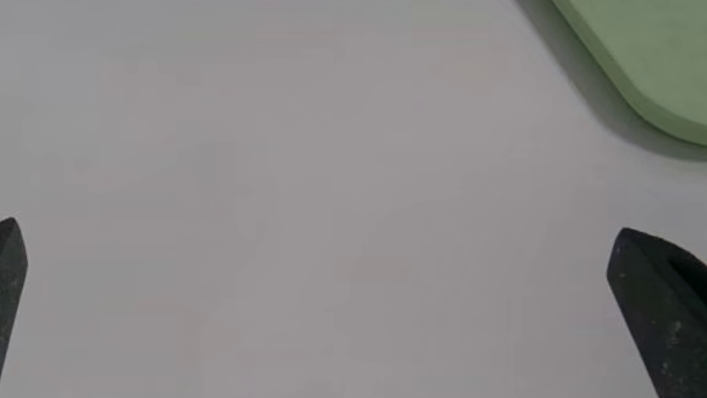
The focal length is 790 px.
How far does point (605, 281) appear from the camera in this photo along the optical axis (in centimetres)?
24.0

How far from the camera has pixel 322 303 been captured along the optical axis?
23.2 cm

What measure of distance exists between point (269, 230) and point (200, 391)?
0.060 meters

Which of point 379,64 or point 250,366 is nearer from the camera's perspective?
point 250,366

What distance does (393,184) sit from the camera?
26.4cm

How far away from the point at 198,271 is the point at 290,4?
0.138 meters

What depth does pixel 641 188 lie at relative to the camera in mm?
265

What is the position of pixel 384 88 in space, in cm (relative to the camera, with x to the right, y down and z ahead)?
(1.0, -4.0, 29.6)

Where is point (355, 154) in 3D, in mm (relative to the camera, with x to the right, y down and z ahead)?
(0, -15, 274)

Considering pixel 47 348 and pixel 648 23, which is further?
pixel 648 23

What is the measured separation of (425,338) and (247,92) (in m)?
0.121

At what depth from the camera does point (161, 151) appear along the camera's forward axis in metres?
0.273

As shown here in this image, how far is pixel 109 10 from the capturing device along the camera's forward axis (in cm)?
32.8

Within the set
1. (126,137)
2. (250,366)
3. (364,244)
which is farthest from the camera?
(126,137)

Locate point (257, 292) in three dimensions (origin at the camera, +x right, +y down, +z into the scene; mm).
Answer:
(-29, 28, 234)

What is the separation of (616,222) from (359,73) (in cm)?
10.6

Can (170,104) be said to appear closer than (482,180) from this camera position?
No

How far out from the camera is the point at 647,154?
27.5 cm

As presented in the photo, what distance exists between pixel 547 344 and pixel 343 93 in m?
0.120

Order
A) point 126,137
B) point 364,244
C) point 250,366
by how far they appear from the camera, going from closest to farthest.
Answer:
point 250,366 < point 364,244 < point 126,137

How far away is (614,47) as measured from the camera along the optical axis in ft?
1.010

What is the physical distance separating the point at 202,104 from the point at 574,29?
140 millimetres

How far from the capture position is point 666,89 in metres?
0.293
